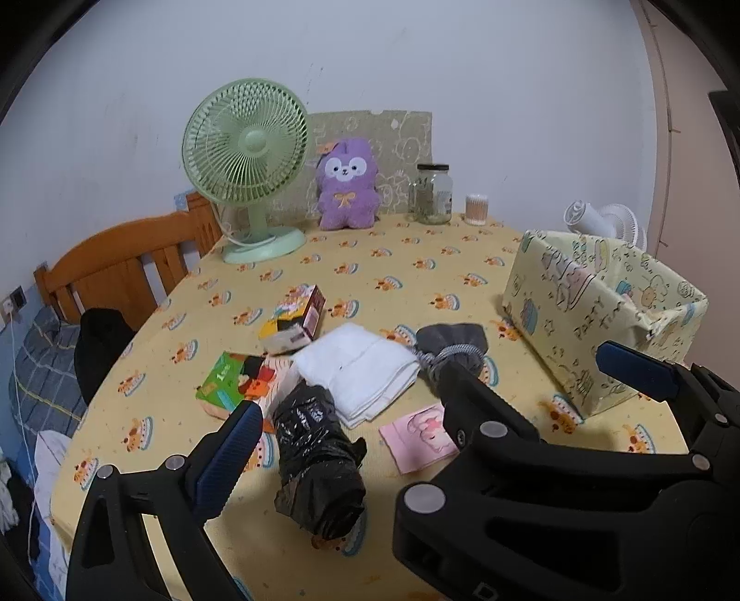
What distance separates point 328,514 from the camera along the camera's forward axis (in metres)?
0.108

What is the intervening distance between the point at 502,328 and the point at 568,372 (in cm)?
10.0

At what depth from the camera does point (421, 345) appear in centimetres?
22.4

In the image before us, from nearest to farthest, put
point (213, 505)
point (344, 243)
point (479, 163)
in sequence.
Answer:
point (213, 505), point (344, 243), point (479, 163)

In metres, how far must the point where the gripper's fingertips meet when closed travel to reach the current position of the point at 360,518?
0.076

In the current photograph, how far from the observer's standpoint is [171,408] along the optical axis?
200 mm

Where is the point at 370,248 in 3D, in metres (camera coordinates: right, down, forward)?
(-0.005, -0.129, 0.483)

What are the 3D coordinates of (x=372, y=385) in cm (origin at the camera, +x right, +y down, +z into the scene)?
(-0.1, 4.3, 19.6)

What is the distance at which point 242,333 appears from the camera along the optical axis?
293 millimetres

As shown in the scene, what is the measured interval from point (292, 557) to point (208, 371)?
19.2cm

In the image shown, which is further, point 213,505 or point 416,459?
point 416,459

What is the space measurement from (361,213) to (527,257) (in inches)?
16.61

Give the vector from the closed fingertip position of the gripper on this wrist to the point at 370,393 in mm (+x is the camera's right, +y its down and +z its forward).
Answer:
(-2, 13, 62)

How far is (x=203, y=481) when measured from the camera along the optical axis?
6.3 centimetres

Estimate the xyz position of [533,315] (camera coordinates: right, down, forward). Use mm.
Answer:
(148, -7, 235)

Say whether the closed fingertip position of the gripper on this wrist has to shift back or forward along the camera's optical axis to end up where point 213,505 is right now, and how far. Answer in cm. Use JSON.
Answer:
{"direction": "back", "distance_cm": 6.6}

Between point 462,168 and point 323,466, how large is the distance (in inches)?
29.89

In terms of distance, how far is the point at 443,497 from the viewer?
4.7 centimetres

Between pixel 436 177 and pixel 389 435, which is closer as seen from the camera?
pixel 389 435

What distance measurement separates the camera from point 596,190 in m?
0.695

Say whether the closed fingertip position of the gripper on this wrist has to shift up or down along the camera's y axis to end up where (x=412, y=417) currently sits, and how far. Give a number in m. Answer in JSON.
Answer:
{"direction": "down", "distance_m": 0.030}

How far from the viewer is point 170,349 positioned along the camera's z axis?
272 mm

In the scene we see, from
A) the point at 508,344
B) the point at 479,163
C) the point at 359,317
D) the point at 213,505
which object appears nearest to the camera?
the point at 213,505

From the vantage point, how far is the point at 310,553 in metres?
0.116

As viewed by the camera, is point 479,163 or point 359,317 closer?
point 359,317

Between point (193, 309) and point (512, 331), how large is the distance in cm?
40.5

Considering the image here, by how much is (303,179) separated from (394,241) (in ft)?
1.027
